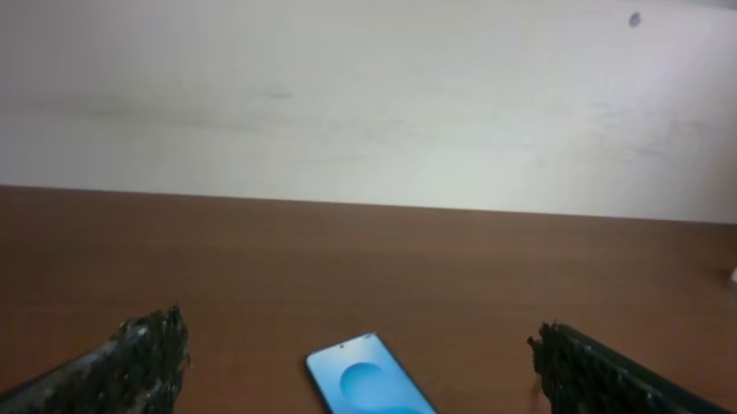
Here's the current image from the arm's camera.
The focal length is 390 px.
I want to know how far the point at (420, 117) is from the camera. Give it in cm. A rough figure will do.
60 cm
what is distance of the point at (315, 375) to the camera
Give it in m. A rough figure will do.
0.32 m
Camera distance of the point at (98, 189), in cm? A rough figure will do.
58 cm
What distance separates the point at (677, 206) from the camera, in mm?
736 mm
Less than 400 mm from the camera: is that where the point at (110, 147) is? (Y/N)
N
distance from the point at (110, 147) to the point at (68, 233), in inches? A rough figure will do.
6 in
